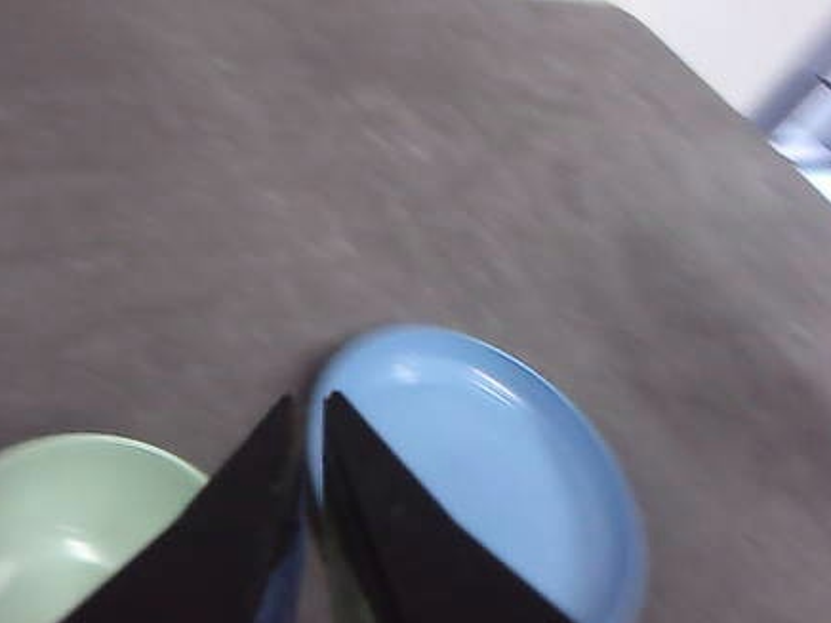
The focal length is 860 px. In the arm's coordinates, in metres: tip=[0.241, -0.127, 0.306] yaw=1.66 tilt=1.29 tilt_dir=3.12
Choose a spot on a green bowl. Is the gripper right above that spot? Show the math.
Green bowl: pixel (52, 515)
Spot straight below the gripper: below the picture
Error right in the picture ≈ -0.027 m
Error up in the picture ≈ 0.143 m
Picture right, in the arm's axes = (cos(yaw), sin(yaw)) = (cos(1.66), sin(1.66)) = (-0.089, 0.996)
Picture up, in the arm's axes = (-sin(yaw), cos(yaw)) = (-0.996, -0.089)
Move = error right × picture right + error up × picture up = -0.027 × (-0.089, 0.996) + 0.143 × (-0.996, -0.089) = (-0.140, -0.040) m
Goal = tip + move = (0.241, -0.127) + (-0.140, -0.040) = (0.101, -0.167) m
Distance to move = √((-0.140)² + (-0.040)²) = 0.146 m
Lined up (within 0.02 m)? 0.146 ≥ 0.02, so no
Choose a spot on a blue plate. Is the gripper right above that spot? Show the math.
Blue plate: pixel (513, 460)
Spot straight below the gripper: below the picture
Error right in the picture ≈ 0.225 m
Error up in the picture ≈ 0.242 m
Picture right, in the arm's axes = (cos(yaw), sin(yaw)) = (cos(1.66), sin(1.66)) = (-0.089, 0.996)
Picture up, in the arm's axes = (-sin(yaw), cos(yaw)) = (-0.996, -0.089)
Move = error right × picture right + error up × picture up = 0.225 × (-0.089, 0.996) + 0.242 × (-0.996, -0.089) = (-0.261, 0.203) m
Goal = tip + move = (0.241, -0.127) + (-0.261, 0.203) = (-0.020, 0.076) m
Distance to move = √((-0.261)² + 0.203²) = 0.331 m
Lined up (within 0.02 m)? 0.331 ≥ 0.02, so no
